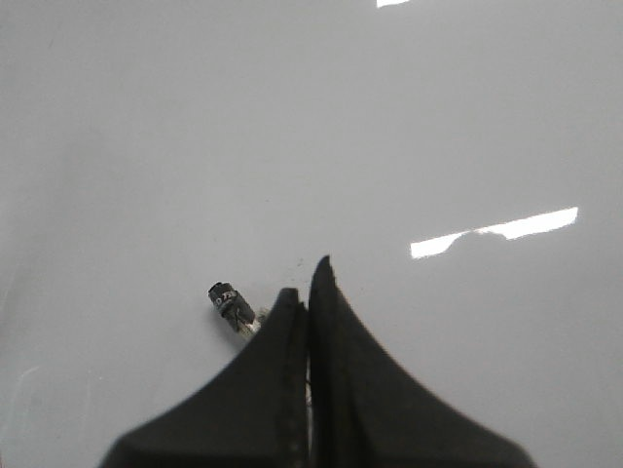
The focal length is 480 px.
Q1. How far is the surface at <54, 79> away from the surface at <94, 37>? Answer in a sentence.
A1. The segment joining the surface at <54, 79> and the surface at <94, 37> has a length of 5.5 centimetres.

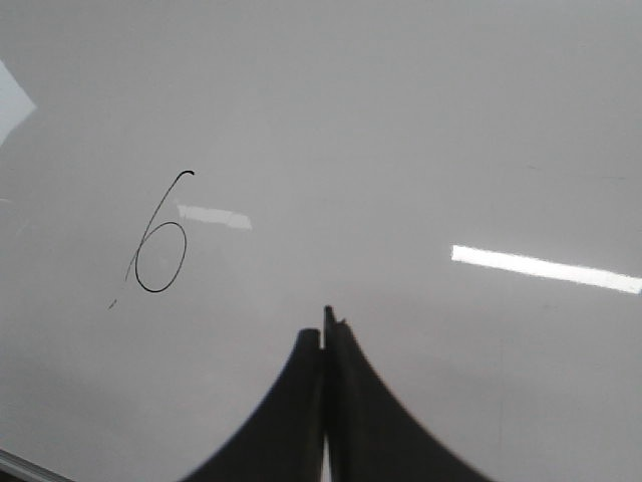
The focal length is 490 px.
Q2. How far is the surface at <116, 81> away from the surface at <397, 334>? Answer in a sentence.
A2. The segment joining the surface at <116, 81> and the surface at <397, 334> has a length of 37.2 centimetres.

